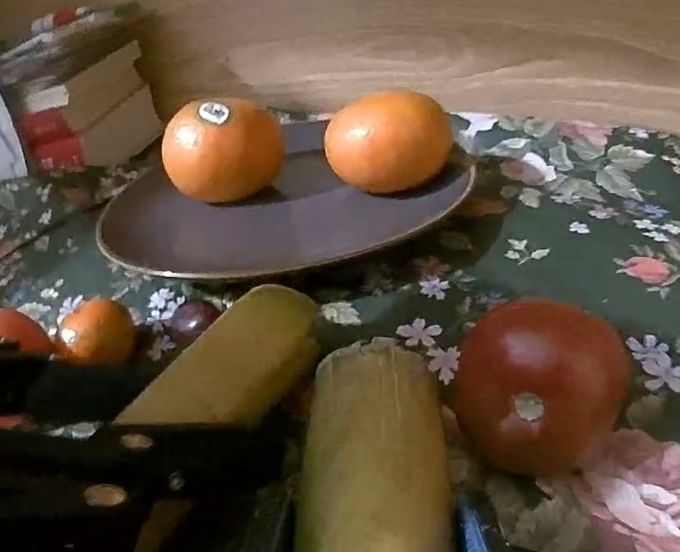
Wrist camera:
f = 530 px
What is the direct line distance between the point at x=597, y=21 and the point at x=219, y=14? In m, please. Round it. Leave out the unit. 0.27
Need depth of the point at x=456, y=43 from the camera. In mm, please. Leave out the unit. 338
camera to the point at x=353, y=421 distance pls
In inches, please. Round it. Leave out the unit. 4
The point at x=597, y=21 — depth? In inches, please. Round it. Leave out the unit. 11
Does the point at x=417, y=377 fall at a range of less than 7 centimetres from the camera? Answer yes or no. No.
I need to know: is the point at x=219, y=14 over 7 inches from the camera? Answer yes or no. Yes.
